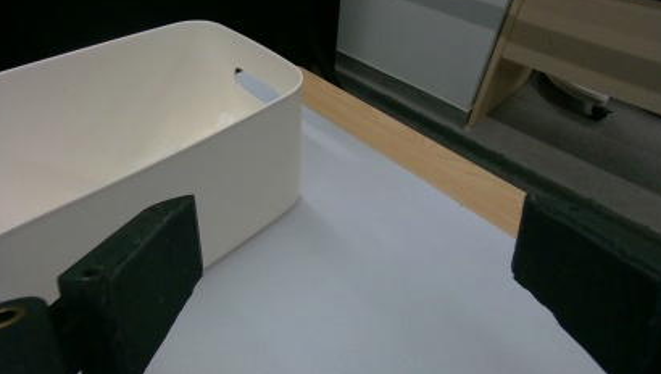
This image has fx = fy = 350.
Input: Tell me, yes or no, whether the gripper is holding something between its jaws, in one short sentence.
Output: No, there is nothing between the gripper's jaws.
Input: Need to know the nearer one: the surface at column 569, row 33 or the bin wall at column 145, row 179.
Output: The bin wall at column 145, row 179
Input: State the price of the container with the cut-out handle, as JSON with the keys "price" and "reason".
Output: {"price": null, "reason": "The photo doesn't show what the container cost."}
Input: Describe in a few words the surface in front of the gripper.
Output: A pale sheet on a wooden tabletop
